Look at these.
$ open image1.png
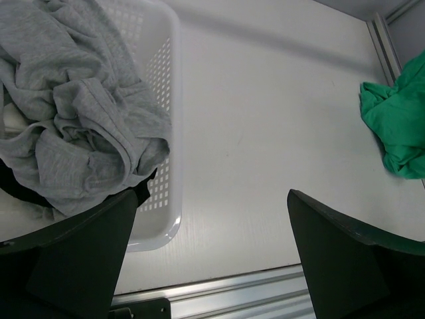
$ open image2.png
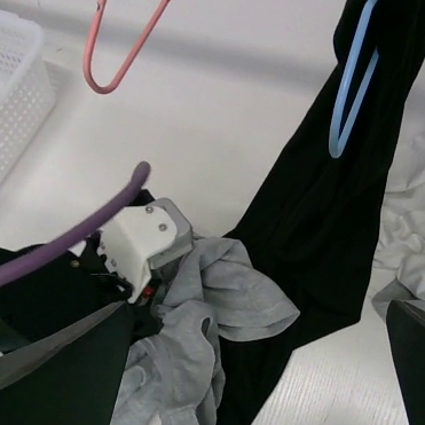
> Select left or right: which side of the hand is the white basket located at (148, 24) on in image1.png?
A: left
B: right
A
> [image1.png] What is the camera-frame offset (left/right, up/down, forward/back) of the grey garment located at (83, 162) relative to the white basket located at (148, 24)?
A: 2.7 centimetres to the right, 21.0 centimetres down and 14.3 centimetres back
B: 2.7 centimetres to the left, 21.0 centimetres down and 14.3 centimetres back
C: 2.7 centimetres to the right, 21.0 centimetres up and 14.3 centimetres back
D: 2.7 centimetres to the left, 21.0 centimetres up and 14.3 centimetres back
B
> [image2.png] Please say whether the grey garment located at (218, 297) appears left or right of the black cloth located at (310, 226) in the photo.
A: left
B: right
A
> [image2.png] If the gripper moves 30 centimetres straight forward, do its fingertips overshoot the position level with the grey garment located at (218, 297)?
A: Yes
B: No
A
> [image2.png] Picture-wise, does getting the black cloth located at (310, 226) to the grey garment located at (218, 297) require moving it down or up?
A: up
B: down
B
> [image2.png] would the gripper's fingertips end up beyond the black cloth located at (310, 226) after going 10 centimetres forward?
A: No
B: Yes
A
